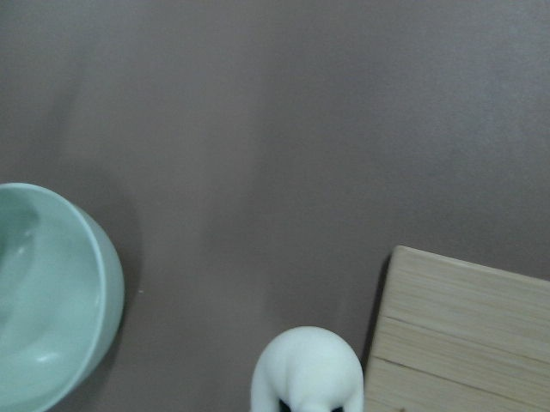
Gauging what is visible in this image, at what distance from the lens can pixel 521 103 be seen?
0.248 metres

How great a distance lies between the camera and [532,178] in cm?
23.9

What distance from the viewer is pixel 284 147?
0.273 metres

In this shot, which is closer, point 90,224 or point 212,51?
point 90,224

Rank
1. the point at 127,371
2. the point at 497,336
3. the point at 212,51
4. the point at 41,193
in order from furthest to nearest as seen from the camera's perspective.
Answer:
1. the point at 212,51
2. the point at 127,371
3. the point at 41,193
4. the point at 497,336

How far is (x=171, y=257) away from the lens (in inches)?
10.78

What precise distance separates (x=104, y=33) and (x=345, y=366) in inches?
12.19

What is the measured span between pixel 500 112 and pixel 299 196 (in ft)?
0.449

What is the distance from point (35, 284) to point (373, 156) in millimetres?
250

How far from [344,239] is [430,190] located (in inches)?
2.45

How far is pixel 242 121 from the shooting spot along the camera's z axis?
282 millimetres

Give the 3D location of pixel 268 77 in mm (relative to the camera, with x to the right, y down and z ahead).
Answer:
(-5, -91, 284)

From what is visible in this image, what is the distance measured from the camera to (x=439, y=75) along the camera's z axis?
26.2 centimetres

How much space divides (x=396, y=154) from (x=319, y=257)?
3.29 inches

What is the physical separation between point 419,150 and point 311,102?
7.9cm

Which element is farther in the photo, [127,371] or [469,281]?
[127,371]

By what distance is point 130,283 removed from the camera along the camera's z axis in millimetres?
276

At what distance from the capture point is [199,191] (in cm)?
27.8

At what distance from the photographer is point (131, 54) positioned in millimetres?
311

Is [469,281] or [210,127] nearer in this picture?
[469,281]

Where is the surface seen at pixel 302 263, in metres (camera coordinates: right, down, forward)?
(0.017, 0.038, 0.256)

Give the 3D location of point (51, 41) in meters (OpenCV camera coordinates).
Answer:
(-0.187, -0.136, 0.330)

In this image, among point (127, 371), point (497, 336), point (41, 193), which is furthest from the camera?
point (127, 371)
